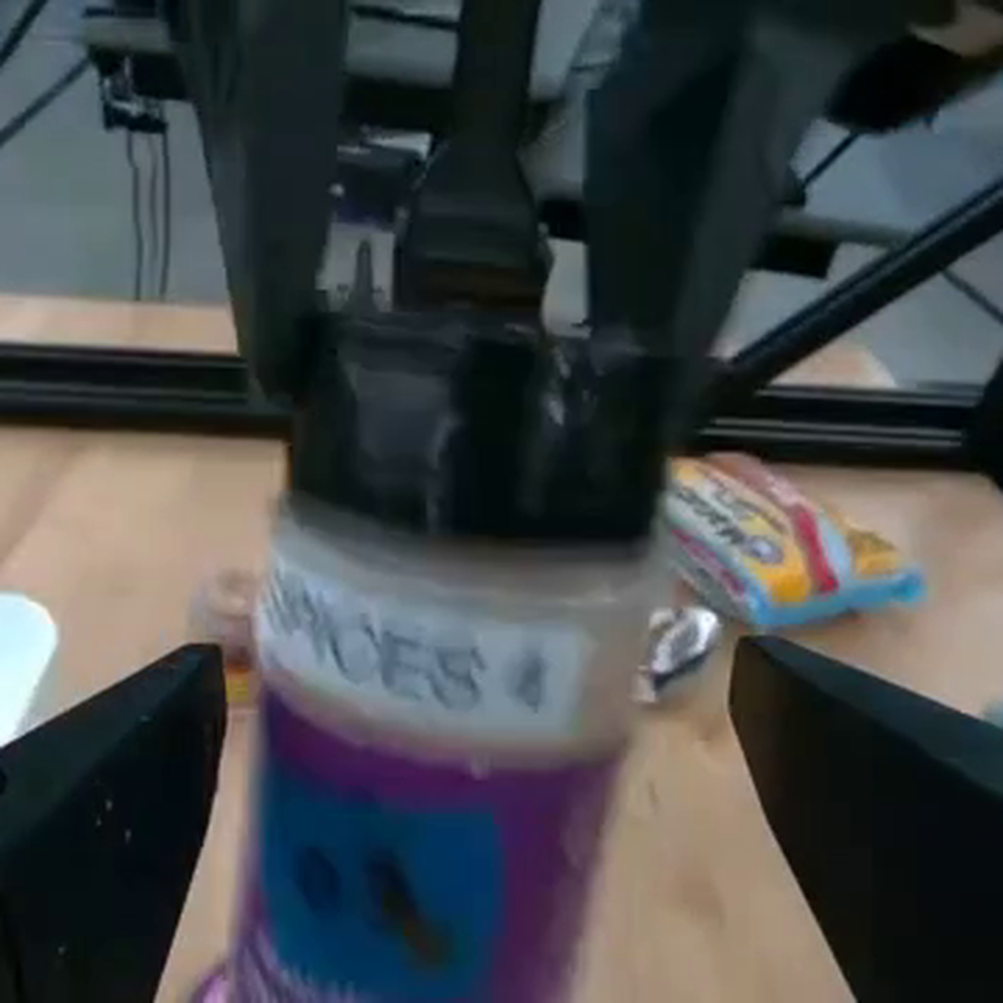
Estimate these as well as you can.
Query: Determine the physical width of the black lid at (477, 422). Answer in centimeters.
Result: 2.1 cm
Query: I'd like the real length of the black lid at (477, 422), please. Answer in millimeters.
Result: 39 mm
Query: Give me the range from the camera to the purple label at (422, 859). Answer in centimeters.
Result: 9.4 cm
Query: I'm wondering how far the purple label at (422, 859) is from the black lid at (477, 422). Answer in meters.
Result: 0.046 m
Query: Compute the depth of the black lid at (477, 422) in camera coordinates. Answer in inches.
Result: 3.4 in
